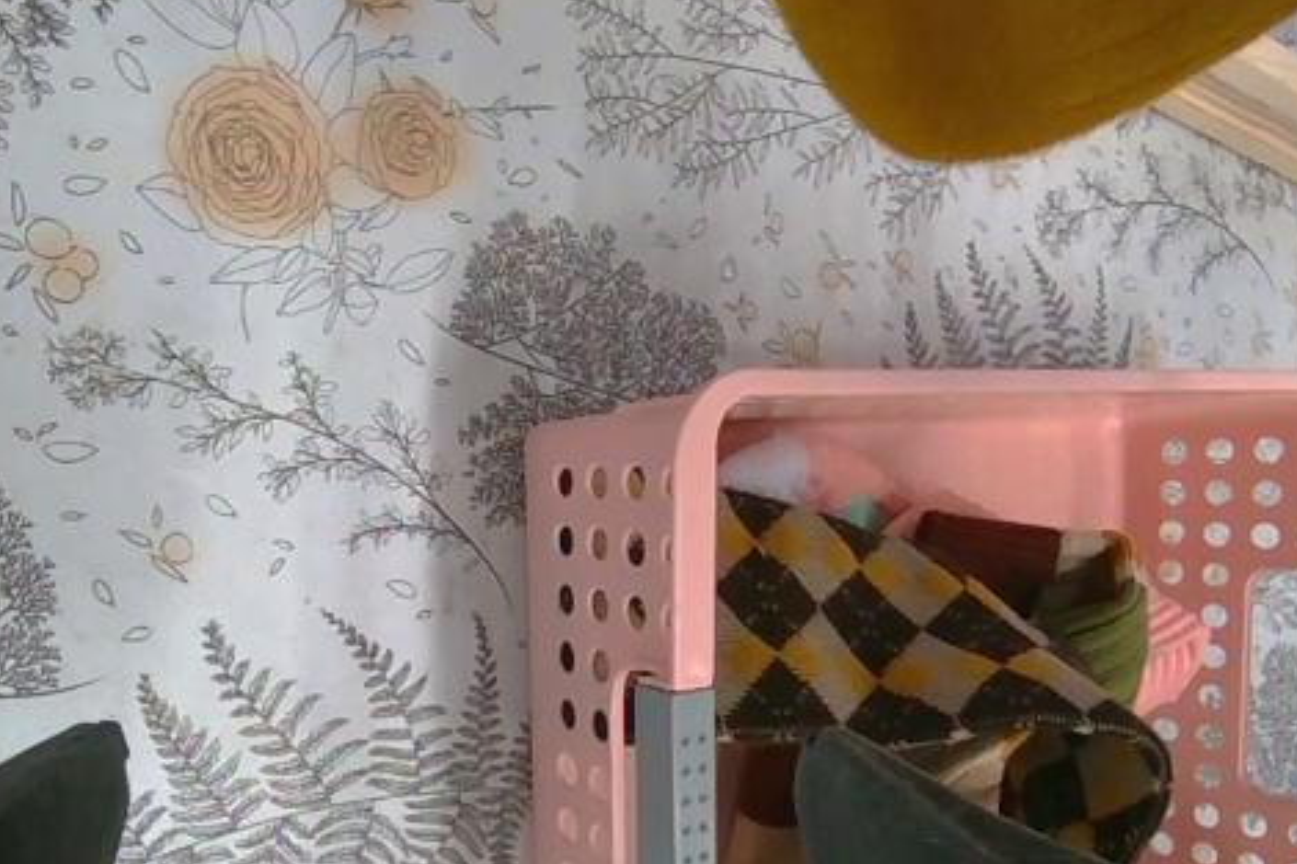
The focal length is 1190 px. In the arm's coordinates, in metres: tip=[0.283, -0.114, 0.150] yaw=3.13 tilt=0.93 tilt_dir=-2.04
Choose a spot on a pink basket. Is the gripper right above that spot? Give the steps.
Pink basket: pixel (1226, 465)
Going straight down, the gripper lands at: (154, 640)
Gap right in the image ~ 0.364 m
Gap up in the image ~ 0.047 m
Image right, in the arm's axes = (cos(yaw), sin(yaw)) = (cos(3.13), sin(3.13)) = (-1.000, 0.012)
Image up, in the arm's axes = (-sin(yaw), cos(yaw)) = (-0.012, -1.000)
Move = gap right * image right + gap up * image up = 0.364 * (-1.000, 0.012) + 0.047 * (-0.012, -1.000) = (-0.365, -0.043) m
New position = tip + move = (0.283, -0.114) + (-0.365, -0.043) = (-0.082, -0.157) m
Distance to move = sqrt((-0.365)**2 + (-0.043)**2) = 0.368 m
Lined up (within 0.02 m)? 0.368 >= 0.02, so no
